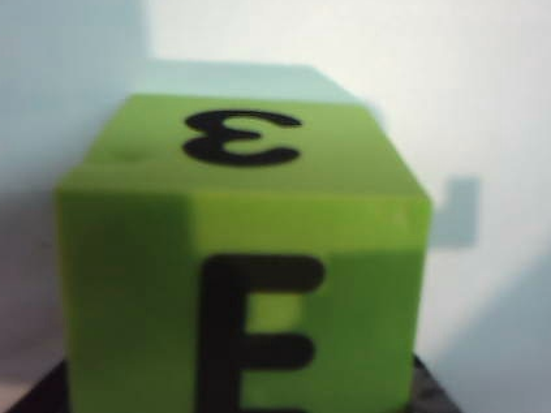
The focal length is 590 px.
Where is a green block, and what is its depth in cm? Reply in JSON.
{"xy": [244, 246], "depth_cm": 7.6}
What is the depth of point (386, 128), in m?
0.13
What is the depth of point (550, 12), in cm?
12.5
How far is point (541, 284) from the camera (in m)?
0.15
